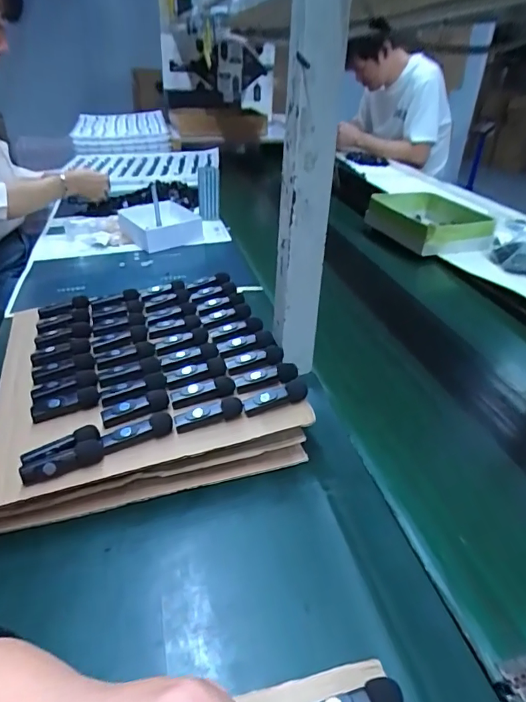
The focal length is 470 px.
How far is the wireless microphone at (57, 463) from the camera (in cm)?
39.6
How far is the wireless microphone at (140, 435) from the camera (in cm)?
42.2
